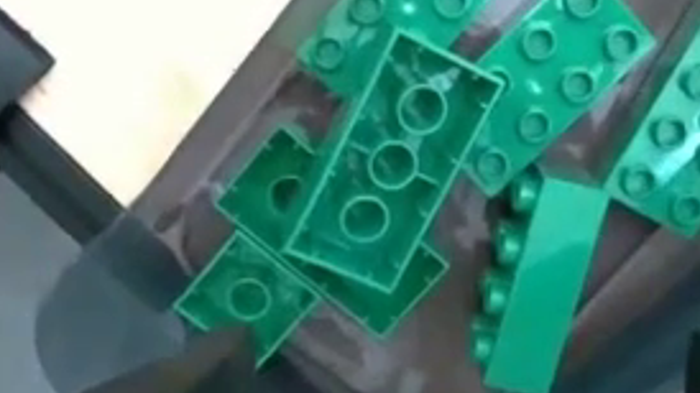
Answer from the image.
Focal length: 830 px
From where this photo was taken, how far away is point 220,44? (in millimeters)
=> 255 millimeters
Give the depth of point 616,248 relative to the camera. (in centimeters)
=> 25.8 centimeters
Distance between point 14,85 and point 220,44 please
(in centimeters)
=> 6.4 centimeters
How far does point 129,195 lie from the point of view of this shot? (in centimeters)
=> 26.8 centimeters
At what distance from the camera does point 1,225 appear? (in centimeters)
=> 111.1 centimeters
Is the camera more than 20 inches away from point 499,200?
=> no
